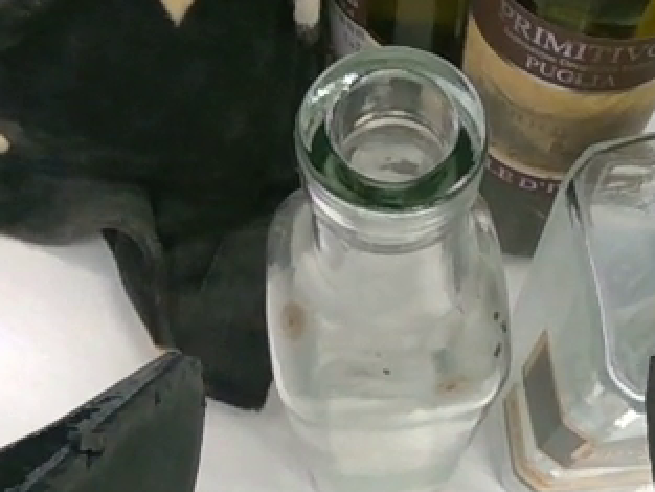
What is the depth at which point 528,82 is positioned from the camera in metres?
0.271

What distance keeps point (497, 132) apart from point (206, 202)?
0.435ft

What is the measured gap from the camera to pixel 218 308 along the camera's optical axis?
1.253 feet

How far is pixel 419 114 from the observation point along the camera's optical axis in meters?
0.139

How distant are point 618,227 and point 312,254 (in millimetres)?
72

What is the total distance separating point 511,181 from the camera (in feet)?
1.087

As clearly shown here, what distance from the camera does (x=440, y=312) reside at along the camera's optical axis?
0.569 ft

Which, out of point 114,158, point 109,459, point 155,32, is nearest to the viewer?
point 109,459

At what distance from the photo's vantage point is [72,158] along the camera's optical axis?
1.205 ft

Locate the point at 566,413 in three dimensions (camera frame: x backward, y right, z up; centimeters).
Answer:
(-22.8, 6.2, -4.3)

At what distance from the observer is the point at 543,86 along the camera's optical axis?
0.885 ft

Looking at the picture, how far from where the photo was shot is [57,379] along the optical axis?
39.1cm

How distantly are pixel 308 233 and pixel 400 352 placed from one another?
35 mm

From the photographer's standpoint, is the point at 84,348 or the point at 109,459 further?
the point at 84,348

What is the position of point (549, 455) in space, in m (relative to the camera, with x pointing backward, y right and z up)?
(-0.267, 0.068, -0.063)

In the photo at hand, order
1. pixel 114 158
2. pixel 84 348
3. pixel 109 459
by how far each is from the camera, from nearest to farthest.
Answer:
pixel 109 459 < pixel 114 158 < pixel 84 348

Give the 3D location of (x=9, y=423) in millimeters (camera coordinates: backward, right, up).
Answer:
(-385, -128, -73)

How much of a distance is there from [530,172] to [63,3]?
0.552 feet

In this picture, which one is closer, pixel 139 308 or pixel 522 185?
pixel 522 185

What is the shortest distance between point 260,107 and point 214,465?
0.145 m

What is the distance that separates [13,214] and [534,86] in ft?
0.802

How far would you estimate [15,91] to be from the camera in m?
0.337

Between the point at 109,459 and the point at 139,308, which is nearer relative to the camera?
the point at 109,459
